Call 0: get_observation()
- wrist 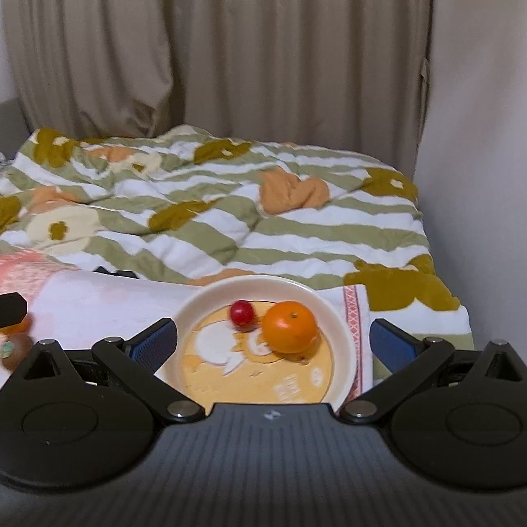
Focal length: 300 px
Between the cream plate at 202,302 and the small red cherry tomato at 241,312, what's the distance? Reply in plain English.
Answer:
They're about 0.050 meters apart.
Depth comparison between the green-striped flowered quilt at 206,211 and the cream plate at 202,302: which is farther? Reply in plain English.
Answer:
The green-striped flowered quilt is the farther one.
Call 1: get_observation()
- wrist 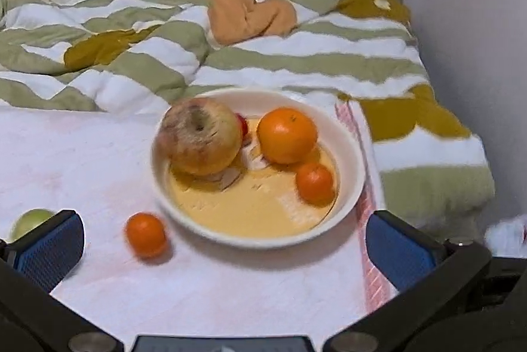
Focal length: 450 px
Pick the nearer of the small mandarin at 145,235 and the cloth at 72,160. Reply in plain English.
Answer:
The small mandarin is the nearer one.
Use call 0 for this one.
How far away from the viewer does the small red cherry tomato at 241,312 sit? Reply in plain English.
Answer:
About 0.330 meters from the camera.
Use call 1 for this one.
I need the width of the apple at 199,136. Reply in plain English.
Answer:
About 0.073 meters.
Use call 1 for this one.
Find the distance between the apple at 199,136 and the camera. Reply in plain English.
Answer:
Close to 0.384 meters.
